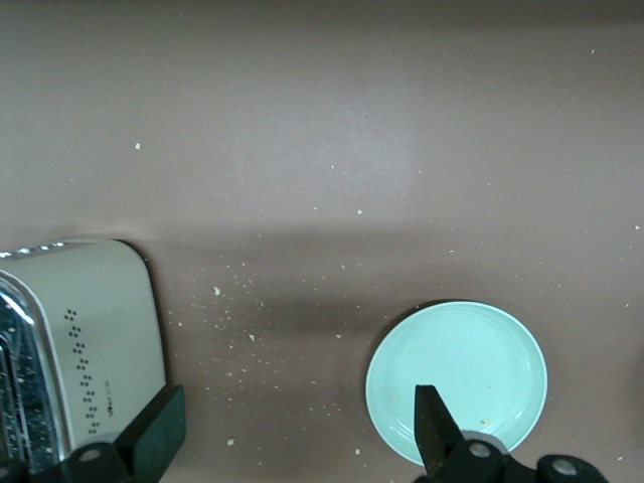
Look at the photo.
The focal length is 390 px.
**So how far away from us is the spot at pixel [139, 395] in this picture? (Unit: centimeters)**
37.6

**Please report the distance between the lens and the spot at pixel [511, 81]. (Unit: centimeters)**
40.4

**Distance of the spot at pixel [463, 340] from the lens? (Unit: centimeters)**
43.9

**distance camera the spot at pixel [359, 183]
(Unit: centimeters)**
42.0

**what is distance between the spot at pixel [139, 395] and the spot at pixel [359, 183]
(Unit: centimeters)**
30.8

